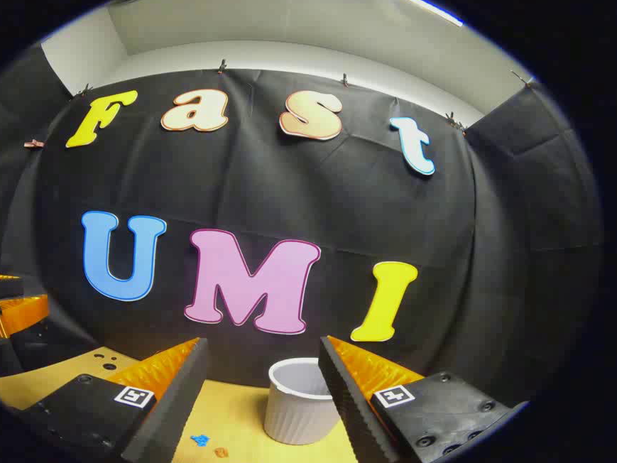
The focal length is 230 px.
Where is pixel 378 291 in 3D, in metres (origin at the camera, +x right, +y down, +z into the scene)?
(0.212, 0.195, 0.632)

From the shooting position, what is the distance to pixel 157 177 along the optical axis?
0.522 metres

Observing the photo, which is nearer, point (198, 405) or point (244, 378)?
point (198, 405)

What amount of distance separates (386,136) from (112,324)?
116.1 centimetres

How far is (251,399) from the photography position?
50.6 centimetres

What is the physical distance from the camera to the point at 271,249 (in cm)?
57.4

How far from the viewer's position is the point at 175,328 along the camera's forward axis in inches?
20.74

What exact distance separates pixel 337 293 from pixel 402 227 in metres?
0.297

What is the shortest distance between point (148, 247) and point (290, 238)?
39.6 cm

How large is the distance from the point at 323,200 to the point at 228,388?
737 millimetres

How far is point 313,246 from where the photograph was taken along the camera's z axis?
595 millimetres

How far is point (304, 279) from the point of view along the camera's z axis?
23.23 inches

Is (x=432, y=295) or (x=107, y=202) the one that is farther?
(x=432, y=295)

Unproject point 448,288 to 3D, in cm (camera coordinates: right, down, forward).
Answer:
(51.9, 21.9, 68.8)

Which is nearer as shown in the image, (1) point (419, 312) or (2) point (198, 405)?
(2) point (198, 405)

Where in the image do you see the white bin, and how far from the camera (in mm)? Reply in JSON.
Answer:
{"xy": [299, 407], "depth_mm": 315}

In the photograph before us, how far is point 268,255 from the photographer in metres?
0.572

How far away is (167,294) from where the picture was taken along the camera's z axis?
1.720ft
